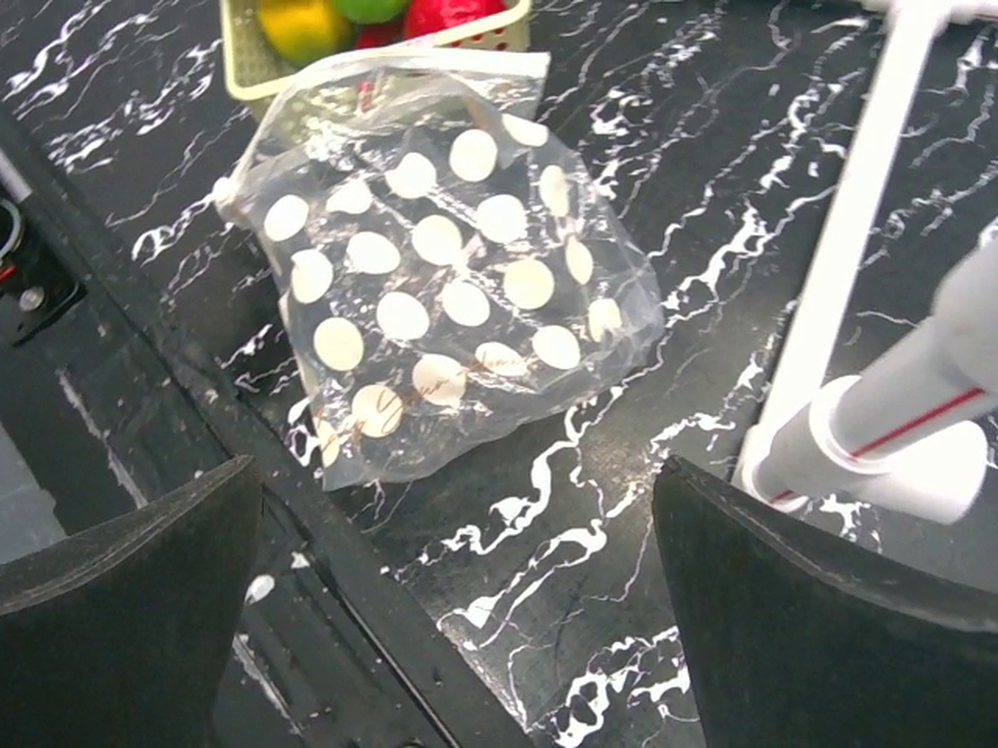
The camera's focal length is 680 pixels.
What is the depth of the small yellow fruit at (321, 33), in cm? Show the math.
Real size ≈ 6.6 cm
Edge pixels: (264, 33), (353, 33)
Apparent size = 353 - 264 = 89 px
Distance = focal length · real size / apparent size = 680 · 6.6 / 89 = 50.4 cm
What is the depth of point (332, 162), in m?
0.402
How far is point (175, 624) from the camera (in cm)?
10.3
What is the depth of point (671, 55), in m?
0.492
